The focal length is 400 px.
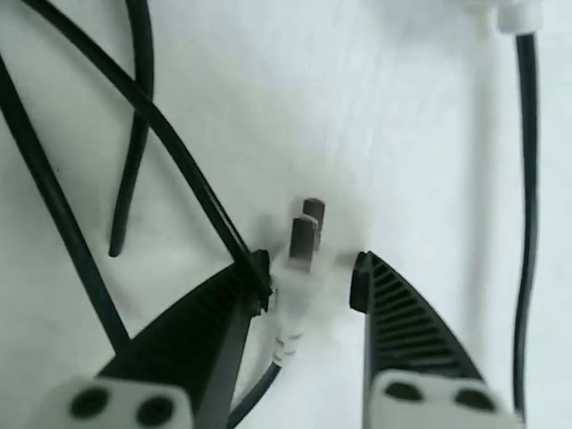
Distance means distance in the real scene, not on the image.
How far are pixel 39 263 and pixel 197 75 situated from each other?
8.0cm

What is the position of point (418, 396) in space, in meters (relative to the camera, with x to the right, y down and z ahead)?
(0.025, 0.034, 0.075)

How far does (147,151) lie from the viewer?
11.9cm

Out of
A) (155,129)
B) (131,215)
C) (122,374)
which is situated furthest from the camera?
(131,215)

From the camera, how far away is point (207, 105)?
0.378 ft

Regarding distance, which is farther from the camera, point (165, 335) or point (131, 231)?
point (131, 231)

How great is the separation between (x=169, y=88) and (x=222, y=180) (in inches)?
1.18

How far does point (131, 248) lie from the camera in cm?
13.1

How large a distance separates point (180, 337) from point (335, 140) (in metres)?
0.068

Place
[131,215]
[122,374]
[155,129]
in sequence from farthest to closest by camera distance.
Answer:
[131,215] → [155,129] → [122,374]

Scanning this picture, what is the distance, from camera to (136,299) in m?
0.138

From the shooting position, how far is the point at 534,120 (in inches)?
4.36

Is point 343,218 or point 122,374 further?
point 343,218

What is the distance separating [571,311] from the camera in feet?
0.462

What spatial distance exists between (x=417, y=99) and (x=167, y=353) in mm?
93

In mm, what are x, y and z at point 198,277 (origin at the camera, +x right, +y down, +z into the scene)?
(-28, 23, 135)

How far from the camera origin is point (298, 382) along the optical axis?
0.151 m

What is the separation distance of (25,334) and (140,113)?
0.310ft

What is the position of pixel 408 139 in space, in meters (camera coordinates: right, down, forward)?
(0.037, -0.020, 0.119)

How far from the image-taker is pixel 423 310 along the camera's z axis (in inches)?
3.96

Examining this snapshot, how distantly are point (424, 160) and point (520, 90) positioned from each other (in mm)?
30

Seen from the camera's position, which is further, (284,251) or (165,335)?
(284,251)

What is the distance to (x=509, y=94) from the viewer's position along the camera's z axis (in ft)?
0.376
